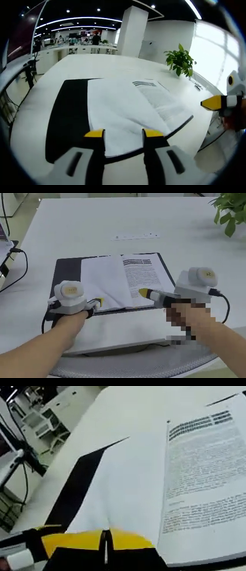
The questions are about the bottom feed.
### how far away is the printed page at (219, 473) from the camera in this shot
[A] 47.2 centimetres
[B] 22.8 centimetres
[B]

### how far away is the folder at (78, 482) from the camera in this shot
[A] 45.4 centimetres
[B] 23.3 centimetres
[A]

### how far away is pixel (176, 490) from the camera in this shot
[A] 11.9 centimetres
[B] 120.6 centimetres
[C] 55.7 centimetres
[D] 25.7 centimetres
[D]

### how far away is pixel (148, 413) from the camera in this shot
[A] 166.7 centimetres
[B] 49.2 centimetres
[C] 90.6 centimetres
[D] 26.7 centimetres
[B]

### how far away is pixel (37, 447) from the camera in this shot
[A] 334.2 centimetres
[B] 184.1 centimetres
[A]

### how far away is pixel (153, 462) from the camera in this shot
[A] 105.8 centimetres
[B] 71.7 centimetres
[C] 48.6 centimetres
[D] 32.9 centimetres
[D]

